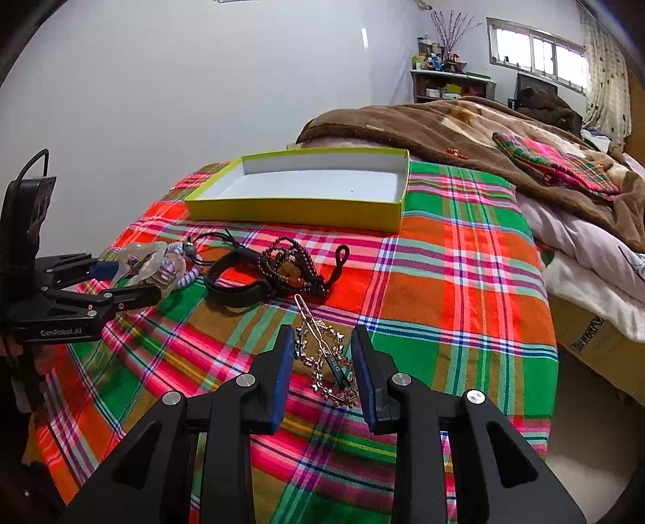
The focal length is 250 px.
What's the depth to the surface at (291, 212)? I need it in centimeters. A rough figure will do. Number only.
25
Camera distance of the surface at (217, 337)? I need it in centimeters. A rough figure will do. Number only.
17
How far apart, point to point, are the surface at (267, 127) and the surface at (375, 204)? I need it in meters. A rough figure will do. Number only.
1.11
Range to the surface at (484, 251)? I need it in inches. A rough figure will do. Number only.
7
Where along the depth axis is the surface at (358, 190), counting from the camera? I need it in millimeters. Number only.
287
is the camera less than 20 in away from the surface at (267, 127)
no
